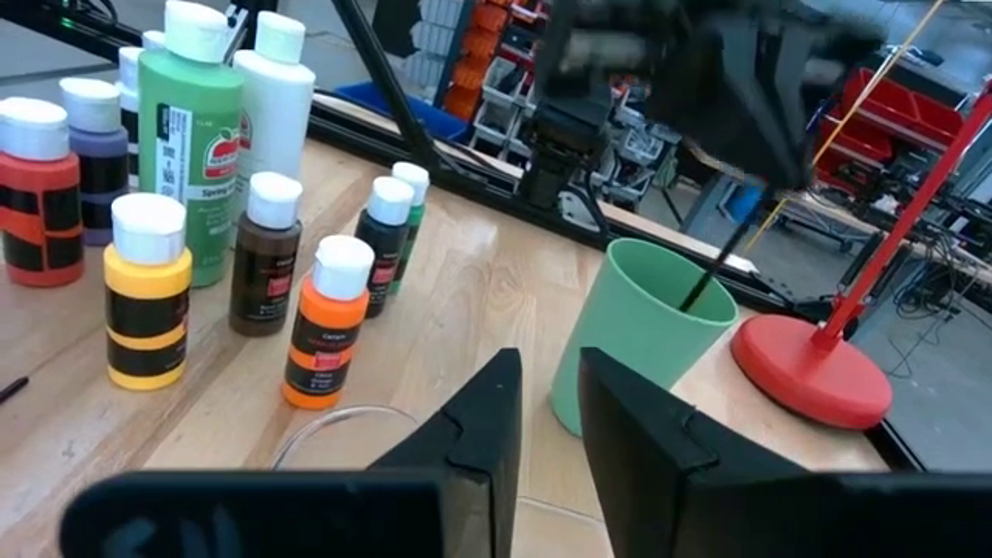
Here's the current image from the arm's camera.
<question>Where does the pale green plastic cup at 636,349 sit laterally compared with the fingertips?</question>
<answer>right 68 millimetres</answer>
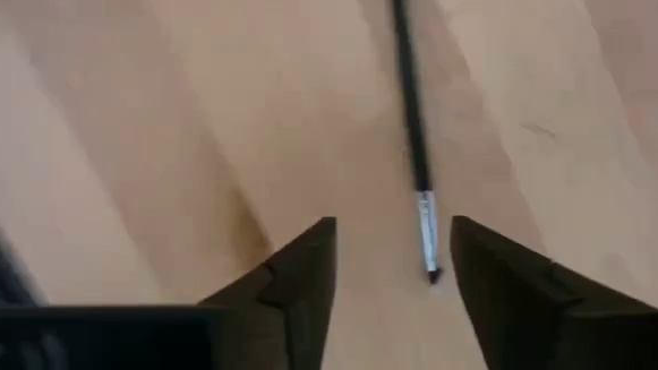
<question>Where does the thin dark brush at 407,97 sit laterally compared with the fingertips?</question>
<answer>right 8 millimetres</answer>
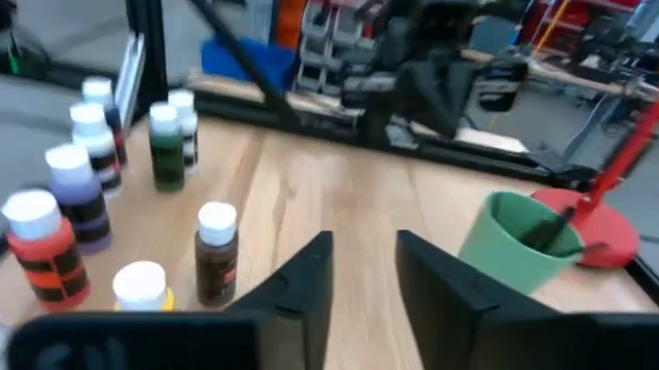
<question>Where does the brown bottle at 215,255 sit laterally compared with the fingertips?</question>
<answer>left 98 millimetres</answer>
